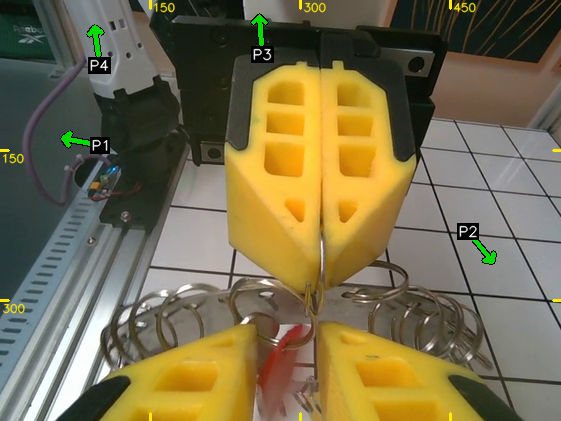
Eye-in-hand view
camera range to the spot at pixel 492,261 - 470 mm
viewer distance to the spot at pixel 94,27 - 335 mm
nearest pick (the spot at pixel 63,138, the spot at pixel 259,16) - The spot at pixel 259,16
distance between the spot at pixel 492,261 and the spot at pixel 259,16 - 471 mm
